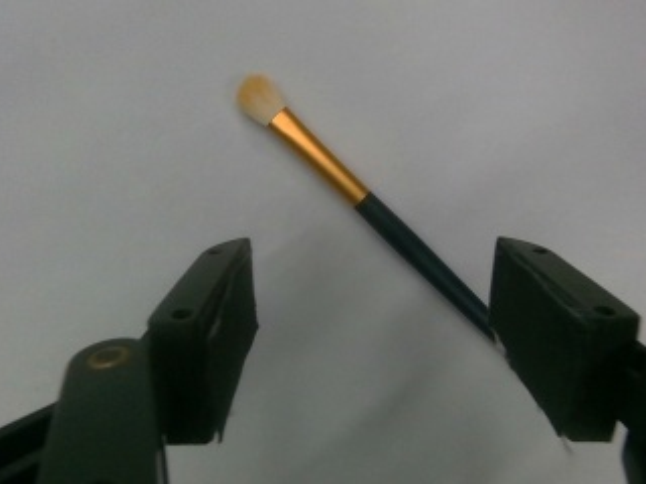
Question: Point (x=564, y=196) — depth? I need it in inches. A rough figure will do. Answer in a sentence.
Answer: Point (x=564, y=196) appears at a camera distance of 6 in.

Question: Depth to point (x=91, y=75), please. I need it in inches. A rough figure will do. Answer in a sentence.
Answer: Point (x=91, y=75) has a depth from the camera of 5 in.

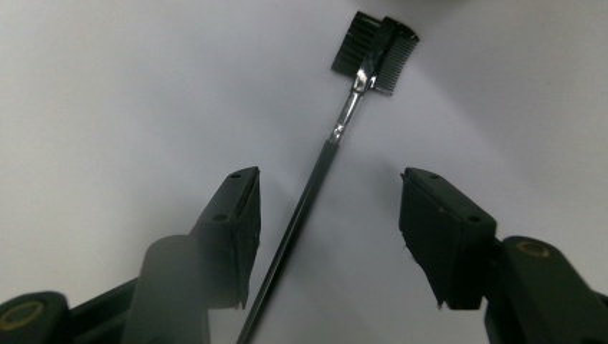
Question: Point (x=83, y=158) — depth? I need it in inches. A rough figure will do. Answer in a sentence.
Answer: Point (x=83, y=158) appears at a camera distance of 6 in.

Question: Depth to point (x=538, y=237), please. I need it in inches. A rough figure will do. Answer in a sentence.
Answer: Point (x=538, y=237) has a depth from the camera of 5 in.

